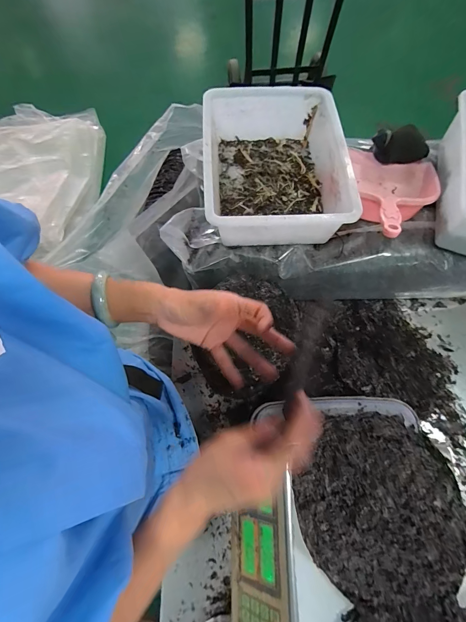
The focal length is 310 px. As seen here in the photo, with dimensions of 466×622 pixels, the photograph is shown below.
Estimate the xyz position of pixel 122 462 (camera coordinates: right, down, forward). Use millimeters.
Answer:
(-89, 121, 249)

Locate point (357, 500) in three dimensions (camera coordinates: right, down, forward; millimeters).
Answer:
(156, 237, 386)

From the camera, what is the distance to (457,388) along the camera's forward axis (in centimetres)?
70.0

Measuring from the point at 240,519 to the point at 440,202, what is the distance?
702 mm

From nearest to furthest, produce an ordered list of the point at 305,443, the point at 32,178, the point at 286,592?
1. the point at 305,443
2. the point at 286,592
3. the point at 32,178

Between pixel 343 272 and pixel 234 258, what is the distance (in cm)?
23.8

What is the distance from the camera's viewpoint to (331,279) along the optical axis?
0.672 meters

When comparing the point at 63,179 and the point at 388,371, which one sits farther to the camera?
the point at 63,179

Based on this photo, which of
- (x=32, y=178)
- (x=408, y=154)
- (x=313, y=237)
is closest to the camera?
(x=313, y=237)

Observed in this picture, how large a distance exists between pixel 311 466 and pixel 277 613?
0.203 m

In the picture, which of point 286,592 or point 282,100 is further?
point 282,100

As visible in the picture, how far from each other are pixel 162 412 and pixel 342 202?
1.629 ft

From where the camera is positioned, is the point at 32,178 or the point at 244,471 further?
the point at 32,178

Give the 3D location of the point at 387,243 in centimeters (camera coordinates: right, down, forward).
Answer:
(32.2, -14.1, 63.8)

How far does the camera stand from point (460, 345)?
0.730 meters

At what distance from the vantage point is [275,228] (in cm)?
55.9

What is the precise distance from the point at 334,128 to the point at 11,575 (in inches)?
29.69

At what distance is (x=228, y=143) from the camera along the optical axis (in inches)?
29.27

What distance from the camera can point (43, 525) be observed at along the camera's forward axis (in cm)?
16.9

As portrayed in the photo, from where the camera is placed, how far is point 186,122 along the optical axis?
824mm

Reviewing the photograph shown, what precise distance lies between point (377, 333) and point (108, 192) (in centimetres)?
76.8

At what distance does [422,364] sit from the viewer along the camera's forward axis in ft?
2.290

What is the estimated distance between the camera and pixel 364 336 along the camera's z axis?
2.289 ft
